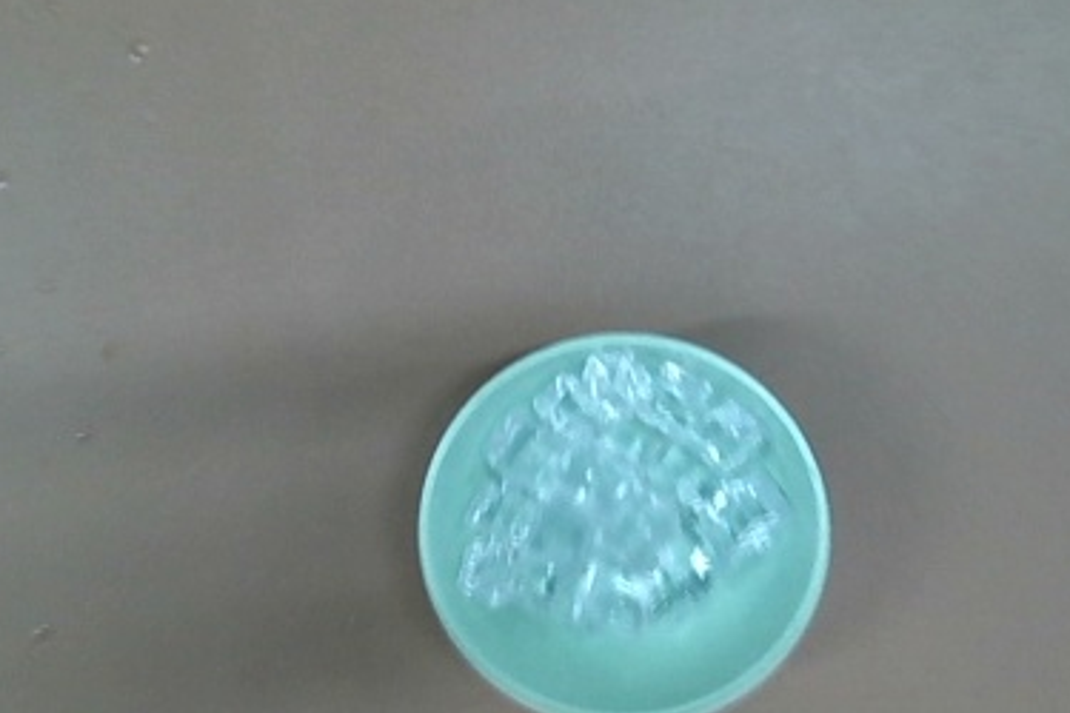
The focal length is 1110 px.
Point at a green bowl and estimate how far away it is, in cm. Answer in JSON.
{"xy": [666, 674], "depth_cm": 39.1}
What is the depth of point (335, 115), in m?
0.385
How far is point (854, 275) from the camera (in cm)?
39.1
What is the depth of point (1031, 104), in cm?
37.6
